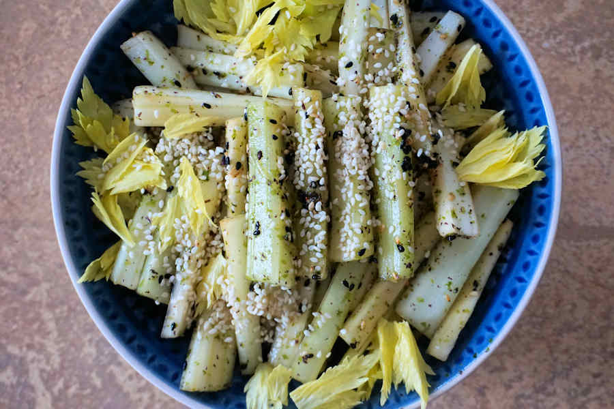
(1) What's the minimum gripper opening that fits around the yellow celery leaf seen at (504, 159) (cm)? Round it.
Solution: Roughly 2 cm.
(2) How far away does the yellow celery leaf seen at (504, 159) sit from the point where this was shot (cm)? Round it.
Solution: Somewhere near 29 cm.
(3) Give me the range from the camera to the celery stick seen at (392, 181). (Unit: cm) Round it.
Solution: Its depth is about 29 cm.
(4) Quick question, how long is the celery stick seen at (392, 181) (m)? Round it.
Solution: Roughly 0.07 m.
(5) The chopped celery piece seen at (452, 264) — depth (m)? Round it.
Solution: I'd say 0.30 m.
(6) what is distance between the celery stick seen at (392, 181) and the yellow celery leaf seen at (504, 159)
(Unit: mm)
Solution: The distance is about 40 mm.
